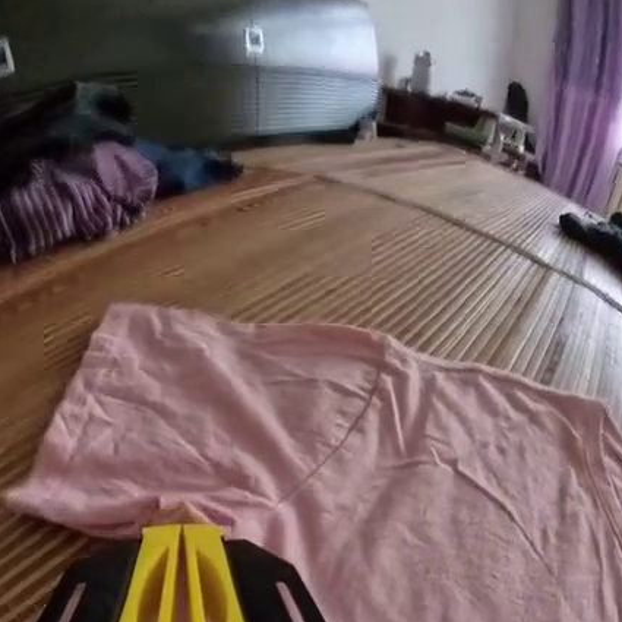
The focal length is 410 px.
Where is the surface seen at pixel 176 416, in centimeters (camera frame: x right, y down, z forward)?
(-10.2, 7.7, 29.7)

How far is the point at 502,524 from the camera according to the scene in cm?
26.5

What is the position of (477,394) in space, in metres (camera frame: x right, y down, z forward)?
(0.161, 0.067, 0.388)

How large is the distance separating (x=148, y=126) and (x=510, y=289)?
1.172 m

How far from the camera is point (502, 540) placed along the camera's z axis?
253 millimetres

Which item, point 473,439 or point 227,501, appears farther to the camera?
point 473,439

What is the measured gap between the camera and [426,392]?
38.0 centimetres

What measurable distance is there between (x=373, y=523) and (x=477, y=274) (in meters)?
0.475

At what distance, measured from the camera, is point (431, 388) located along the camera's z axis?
1.266 ft

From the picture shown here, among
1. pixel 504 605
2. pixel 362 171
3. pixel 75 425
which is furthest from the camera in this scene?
pixel 362 171

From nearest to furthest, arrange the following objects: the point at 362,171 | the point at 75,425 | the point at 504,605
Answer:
the point at 504,605 → the point at 75,425 → the point at 362,171

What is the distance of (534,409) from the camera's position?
38.1cm

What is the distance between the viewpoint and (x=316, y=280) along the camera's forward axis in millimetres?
545

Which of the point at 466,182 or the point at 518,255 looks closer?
the point at 518,255

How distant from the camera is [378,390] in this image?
1.231 ft

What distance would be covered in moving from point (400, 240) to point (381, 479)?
1.616 ft

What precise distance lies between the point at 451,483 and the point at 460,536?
46 millimetres

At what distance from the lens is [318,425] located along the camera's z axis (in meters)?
0.327

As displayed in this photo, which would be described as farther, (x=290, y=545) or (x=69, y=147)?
(x=69, y=147)

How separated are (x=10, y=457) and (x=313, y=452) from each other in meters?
0.251

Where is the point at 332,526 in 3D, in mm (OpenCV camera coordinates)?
(20, 136, 247)

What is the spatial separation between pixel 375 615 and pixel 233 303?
1.186ft

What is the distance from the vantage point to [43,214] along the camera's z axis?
2.184 ft
